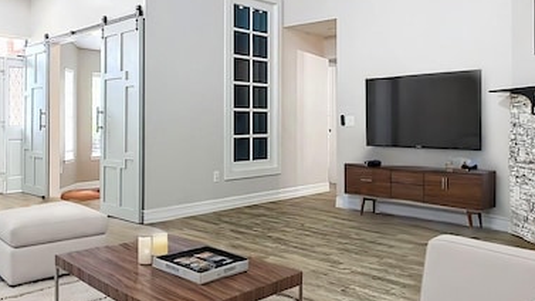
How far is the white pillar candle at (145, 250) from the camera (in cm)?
241.6
